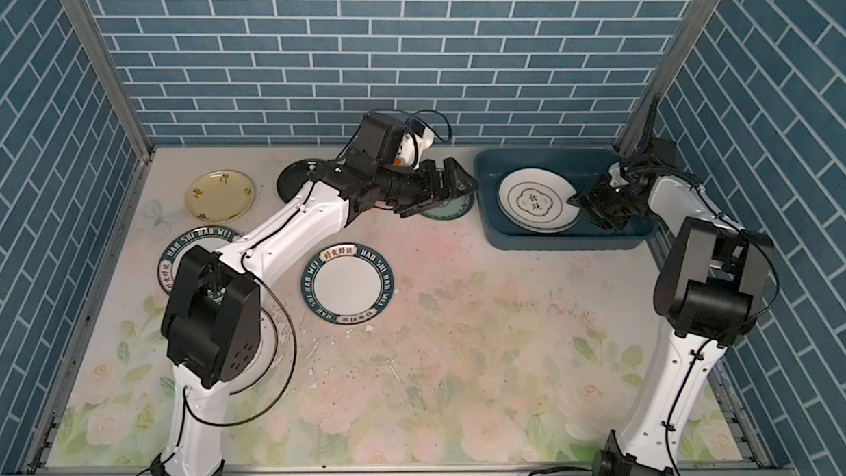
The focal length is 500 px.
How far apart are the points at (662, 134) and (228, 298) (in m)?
1.055
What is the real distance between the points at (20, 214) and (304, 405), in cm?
56.9
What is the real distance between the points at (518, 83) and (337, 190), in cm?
67.2
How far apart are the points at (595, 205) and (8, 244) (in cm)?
101.6
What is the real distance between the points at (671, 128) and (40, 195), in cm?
127.3
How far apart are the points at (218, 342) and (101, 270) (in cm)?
70.5
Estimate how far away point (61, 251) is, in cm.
95.0
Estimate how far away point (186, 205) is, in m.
1.121
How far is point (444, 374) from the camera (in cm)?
88.6
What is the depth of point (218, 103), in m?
1.185
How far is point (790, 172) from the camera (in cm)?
78.6
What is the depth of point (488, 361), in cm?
90.1
